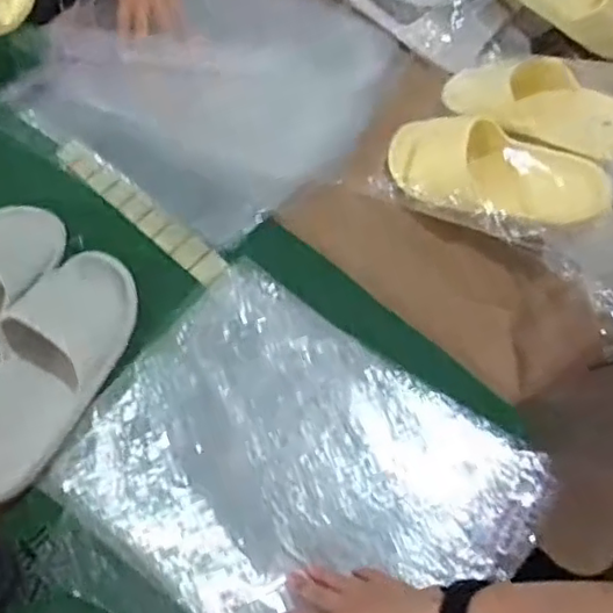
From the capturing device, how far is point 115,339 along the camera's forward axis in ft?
2.381

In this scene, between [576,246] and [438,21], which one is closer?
[576,246]

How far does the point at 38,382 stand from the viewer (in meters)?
0.689

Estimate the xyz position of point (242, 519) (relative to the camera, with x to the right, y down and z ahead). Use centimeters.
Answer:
(-6.1, 20.0, 66.5)

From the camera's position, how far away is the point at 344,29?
0.930m

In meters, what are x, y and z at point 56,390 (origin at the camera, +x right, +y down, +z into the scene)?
(-0.248, 0.083, 0.688)

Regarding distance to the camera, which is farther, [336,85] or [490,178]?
[336,85]

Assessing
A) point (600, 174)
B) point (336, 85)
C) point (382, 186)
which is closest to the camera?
point (600, 174)

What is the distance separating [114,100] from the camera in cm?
85.9

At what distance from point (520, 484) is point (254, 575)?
260 millimetres

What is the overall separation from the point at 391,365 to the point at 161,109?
1.413 ft

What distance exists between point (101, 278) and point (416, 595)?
0.443 meters

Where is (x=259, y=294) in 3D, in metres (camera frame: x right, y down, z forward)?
(-0.051, -0.014, 0.747)

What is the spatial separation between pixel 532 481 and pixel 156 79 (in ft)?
2.078

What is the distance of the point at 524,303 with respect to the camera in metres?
0.780

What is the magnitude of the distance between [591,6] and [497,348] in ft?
1.457

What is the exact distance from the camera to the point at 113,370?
2.343 ft

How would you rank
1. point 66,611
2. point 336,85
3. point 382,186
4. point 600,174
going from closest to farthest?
point 66,611
point 600,174
point 382,186
point 336,85

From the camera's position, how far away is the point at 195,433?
0.695 meters

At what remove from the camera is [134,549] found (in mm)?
641

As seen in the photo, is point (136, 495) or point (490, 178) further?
point (490, 178)

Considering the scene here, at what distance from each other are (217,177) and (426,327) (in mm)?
308

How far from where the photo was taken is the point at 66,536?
655 millimetres
